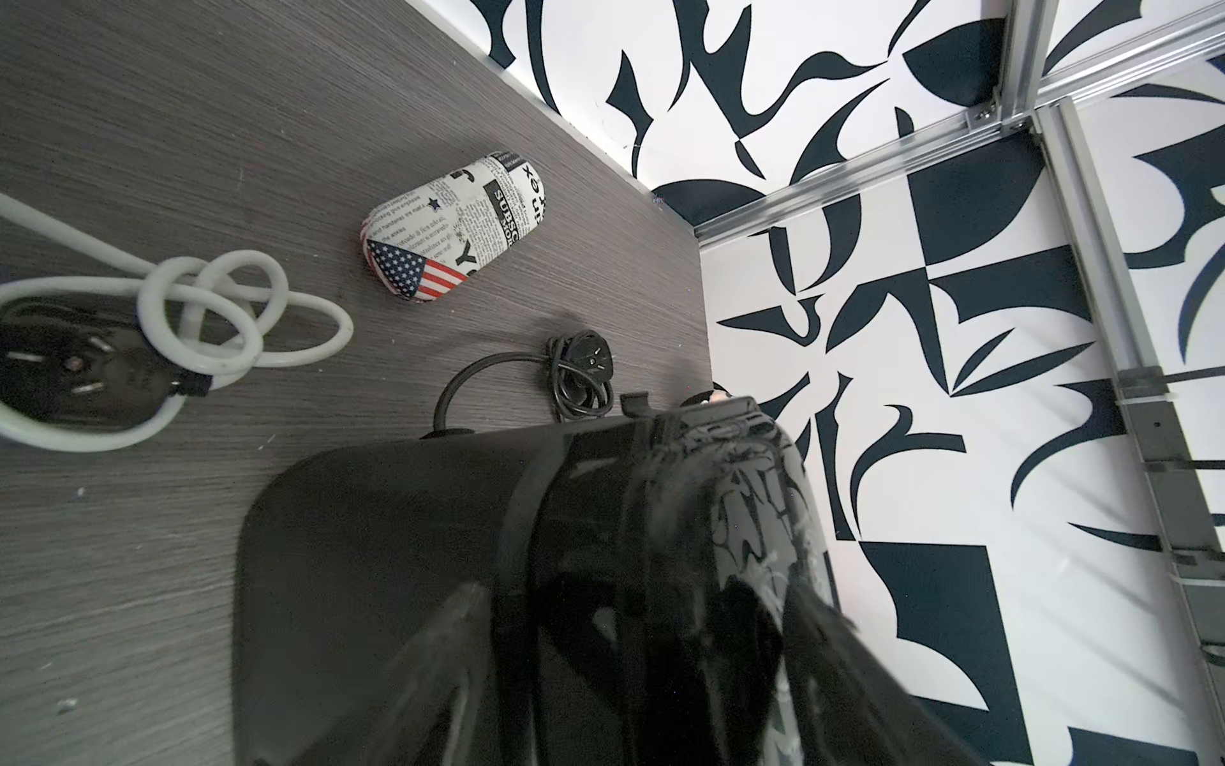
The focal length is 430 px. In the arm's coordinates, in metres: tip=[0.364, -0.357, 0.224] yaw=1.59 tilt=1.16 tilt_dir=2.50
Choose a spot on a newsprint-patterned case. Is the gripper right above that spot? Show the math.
Newsprint-patterned case: at (457, 225)
Spot straight below the gripper: (624, 611)
Gap right in the picture ≈ 0.043 m, after correcting for the viewing angle (in raw pixels, the point is left of the landing spot)
Gap up in the picture ≈ 0.197 m
Picture right, in the arm's axes = (cos(yaw), sin(yaw)) = (cos(1.59), sin(1.59)) = (-0.019, 1.000)
Picture up, in the arm's axes = (-sin(yaw), cos(yaw)) = (-1.000, -0.019)
Move = gap right · picture right + gap up · picture up = 0.043 · (-0.019, 1.000) + 0.197 · (-1.000, -0.019) = (-0.198, 0.039) m
Target = tip + move = (0.364, -0.357) + (-0.198, 0.039) = (0.166, -0.318) m
Distance to move = √((-0.198)² + 0.039²) = 0.202 m
Lined up (within 0.02 m)? 0.202 ≥ 0.02, so no
